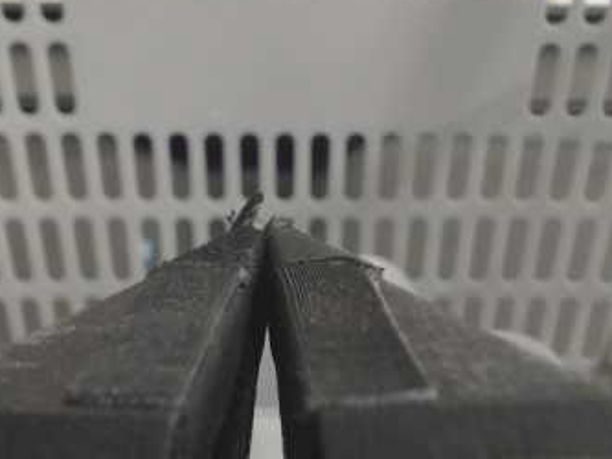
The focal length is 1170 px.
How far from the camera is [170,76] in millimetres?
507

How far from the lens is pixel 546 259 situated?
57.3 centimetres

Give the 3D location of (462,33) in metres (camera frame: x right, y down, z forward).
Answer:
(0.067, -0.084, 0.500)

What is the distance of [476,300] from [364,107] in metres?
0.121

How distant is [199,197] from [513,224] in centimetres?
15.1

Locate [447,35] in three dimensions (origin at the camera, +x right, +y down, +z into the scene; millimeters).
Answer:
(61, -83, 501)

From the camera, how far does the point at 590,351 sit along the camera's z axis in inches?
23.35

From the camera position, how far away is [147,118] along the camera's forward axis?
1.703ft

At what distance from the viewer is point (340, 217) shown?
1.797ft

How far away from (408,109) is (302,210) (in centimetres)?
7.0

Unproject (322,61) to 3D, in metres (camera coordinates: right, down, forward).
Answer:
(0.007, -0.073, 0.505)

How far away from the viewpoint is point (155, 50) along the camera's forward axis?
49.9 centimetres

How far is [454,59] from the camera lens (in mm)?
508

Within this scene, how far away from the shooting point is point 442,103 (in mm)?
520

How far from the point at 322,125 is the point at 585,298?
161mm

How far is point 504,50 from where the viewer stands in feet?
1.658

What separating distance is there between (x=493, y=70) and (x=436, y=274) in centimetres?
10.9
